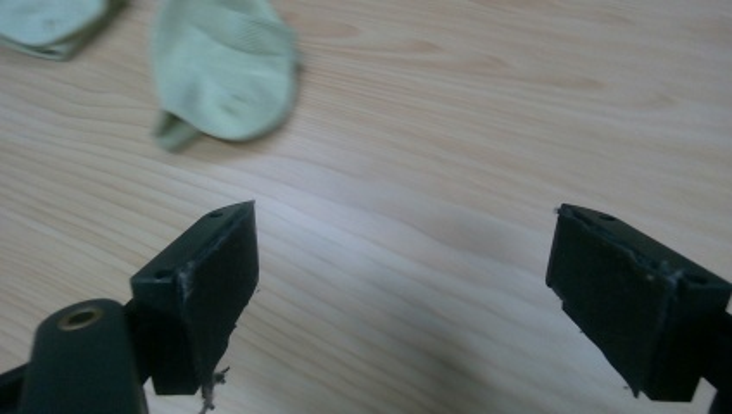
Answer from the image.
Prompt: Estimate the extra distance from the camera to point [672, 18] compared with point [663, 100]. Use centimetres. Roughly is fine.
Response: ~3 cm

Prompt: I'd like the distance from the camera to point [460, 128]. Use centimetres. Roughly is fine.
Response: ~18 cm

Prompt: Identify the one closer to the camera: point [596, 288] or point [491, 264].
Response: point [596, 288]

